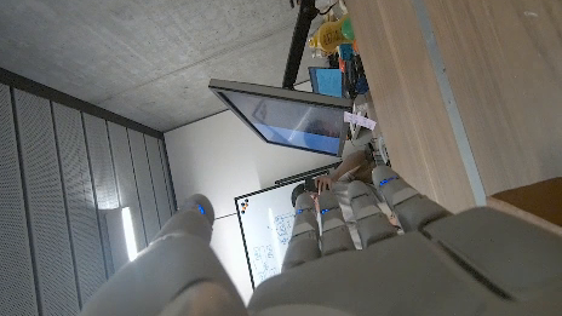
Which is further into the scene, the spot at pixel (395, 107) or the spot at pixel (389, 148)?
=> the spot at pixel (389, 148)
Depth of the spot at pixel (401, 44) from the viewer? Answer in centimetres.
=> 32.9 cm
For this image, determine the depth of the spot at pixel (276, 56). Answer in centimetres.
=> 196.2 cm
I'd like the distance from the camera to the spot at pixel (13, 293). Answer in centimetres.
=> 109.0 cm
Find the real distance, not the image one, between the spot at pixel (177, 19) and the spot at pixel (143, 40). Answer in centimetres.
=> 22.6 cm
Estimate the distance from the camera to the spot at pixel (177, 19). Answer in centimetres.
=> 139.9 cm
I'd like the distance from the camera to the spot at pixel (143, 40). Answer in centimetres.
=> 145.9 cm
